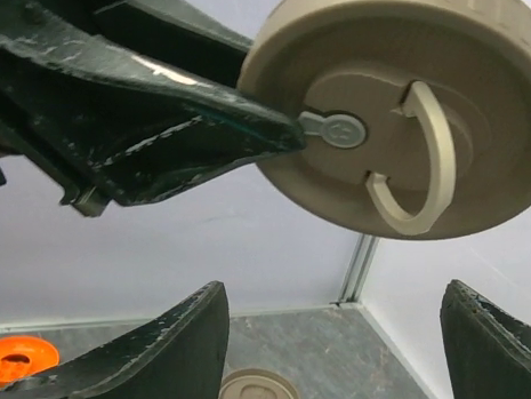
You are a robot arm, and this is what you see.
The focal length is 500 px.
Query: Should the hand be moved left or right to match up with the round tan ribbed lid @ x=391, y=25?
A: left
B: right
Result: B: right
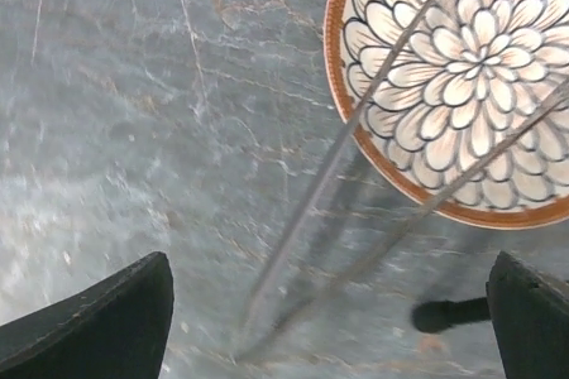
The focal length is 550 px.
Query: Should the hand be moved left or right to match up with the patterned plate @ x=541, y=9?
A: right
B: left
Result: A: right
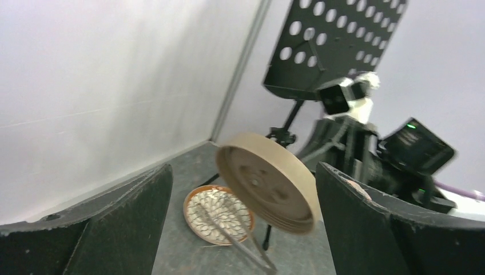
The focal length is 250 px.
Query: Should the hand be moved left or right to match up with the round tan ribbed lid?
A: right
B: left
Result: A: right
